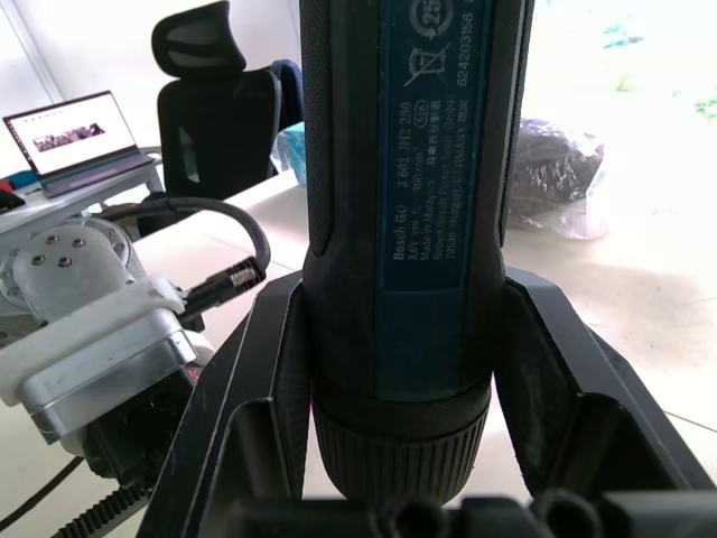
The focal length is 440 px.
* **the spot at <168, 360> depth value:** 5.4 in
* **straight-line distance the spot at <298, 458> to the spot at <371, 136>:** 2.0 in
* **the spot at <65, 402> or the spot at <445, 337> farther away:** the spot at <65, 402>
